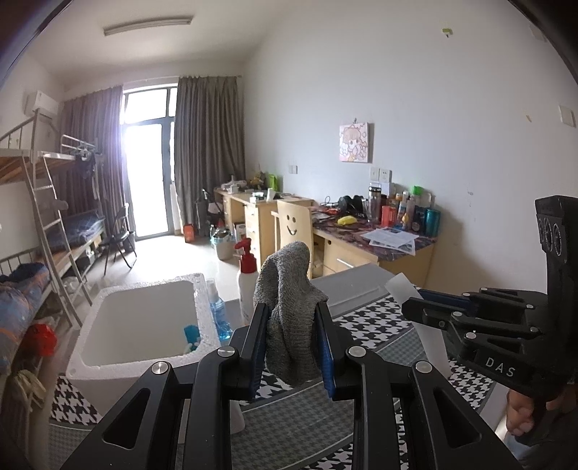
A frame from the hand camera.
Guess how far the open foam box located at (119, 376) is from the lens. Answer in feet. 0.4 feet
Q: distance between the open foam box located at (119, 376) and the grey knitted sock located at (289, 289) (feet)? 0.5 feet
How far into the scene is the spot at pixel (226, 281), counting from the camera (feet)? 6.9 feet
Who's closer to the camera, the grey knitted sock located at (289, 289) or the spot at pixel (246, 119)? the grey knitted sock located at (289, 289)
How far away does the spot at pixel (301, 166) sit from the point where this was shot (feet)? 6.9 feet
